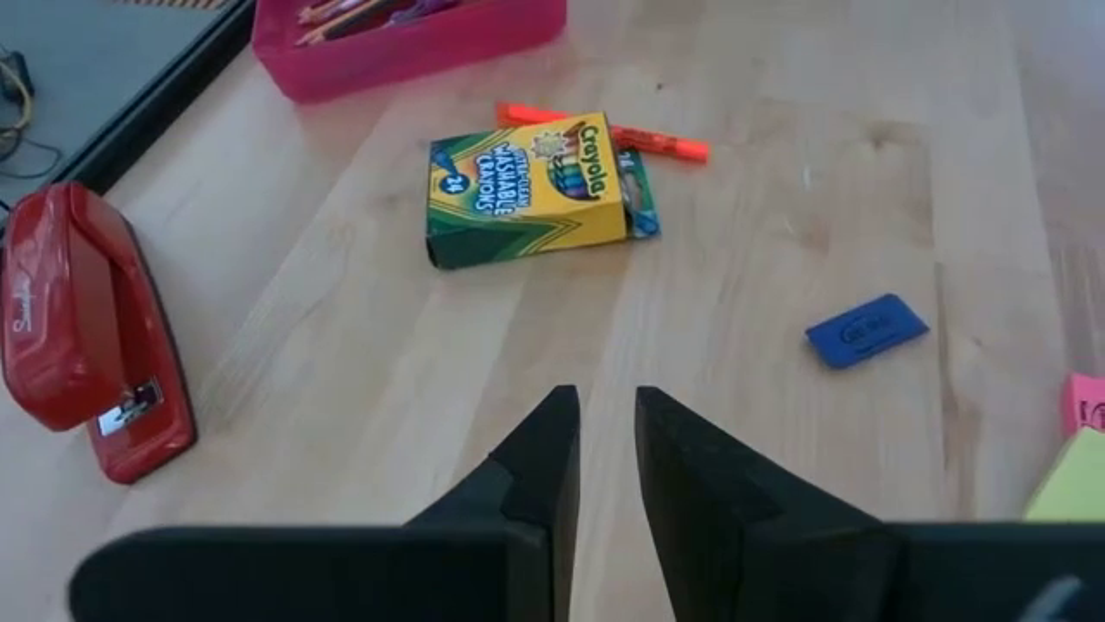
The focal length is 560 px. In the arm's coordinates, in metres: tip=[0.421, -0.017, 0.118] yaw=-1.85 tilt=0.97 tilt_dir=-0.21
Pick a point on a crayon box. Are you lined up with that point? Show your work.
Crayon box: at (537, 182)
Where the gripper would land if lowered vertically: (616, 552)
Gap right in the picture ≈ -0.029 m
Gap up in the picture ≈ 0.170 m
Picture right, in the arm's axes = (cos(yaw), sin(yaw)) = (cos(-1.85), sin(-1.85)) = (-0.276, -0.961)
Picture up, in the arm's axes = (-sin(yaw), cos(yaw)) = (0.961, -0.276)
Move = gap right · picture right + gap up · picture up = -0.029 · (-0.276, -0.961) + 0.170 · (0.961, -0.276) = (0.171, -0.019) m
Goal = tip + move = (0.421, -0.017) + (0.171, -0.019) = (0.592, -0.036) m
Length of the move = √(0.171² + (-0.019)²) = 0.172 m
Lined up (within 0.02 m)? 0.172 ≥ 0.02, so no
